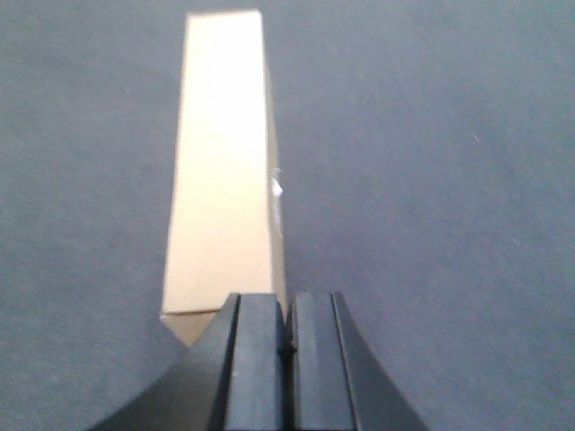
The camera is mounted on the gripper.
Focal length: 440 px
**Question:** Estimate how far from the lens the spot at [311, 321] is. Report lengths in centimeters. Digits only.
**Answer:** 9.9

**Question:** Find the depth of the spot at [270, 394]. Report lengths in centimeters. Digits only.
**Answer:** 8.0

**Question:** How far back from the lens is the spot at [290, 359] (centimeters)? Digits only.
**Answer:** 8.9

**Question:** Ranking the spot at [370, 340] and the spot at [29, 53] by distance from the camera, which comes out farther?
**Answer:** spot at [29, 53]

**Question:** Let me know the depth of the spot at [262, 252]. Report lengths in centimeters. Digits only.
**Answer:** 20.9

